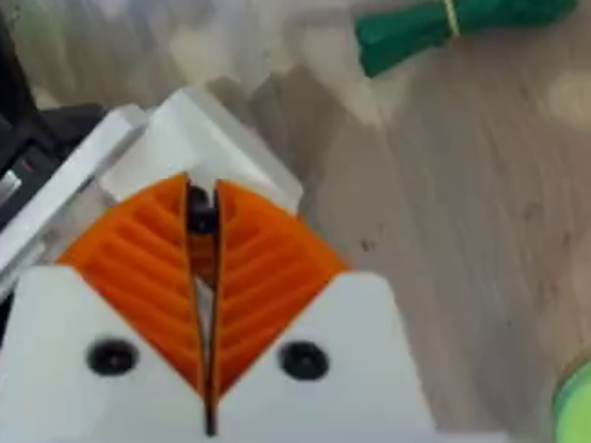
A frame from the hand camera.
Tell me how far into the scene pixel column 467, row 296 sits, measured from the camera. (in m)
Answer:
0.381 m.
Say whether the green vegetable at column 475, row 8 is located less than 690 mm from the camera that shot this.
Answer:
Yep.
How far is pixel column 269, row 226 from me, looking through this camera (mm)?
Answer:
176 mm.
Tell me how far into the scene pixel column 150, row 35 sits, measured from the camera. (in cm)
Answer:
37.0 cm.
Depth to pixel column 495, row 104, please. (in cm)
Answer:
34.9 cm.
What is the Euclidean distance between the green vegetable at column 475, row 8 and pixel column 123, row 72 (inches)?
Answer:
7.6 in.
